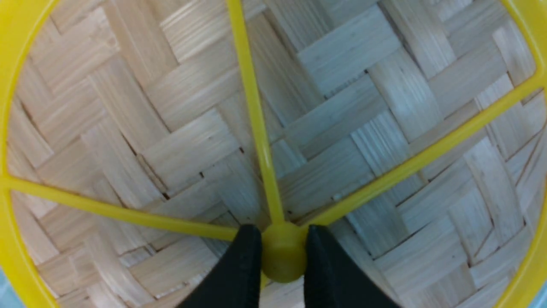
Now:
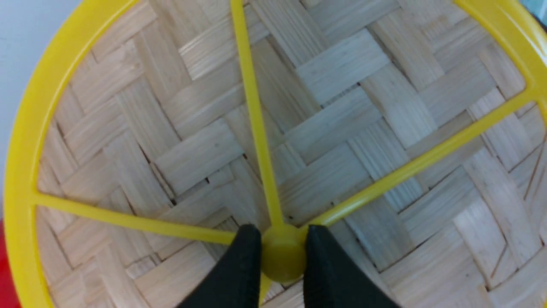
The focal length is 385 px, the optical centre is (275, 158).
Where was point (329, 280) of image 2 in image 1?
on the gripper
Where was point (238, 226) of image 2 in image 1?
moved
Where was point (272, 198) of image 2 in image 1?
moved
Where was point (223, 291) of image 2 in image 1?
on the gripper
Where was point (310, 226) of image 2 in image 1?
on the gripper
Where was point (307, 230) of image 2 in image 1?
on the gripper
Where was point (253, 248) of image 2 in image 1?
on the gripper
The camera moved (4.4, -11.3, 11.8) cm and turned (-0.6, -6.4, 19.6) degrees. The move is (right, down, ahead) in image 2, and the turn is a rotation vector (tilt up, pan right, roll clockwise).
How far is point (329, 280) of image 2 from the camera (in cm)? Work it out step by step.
Match in image 1: it moves with the camera, so can't triangulate
Depth by eye ≈ 8.4 cm
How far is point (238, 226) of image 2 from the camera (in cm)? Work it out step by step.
Match in image 1: it moved, so can't triangulate
Depth by eye ≈ 12.6 cm
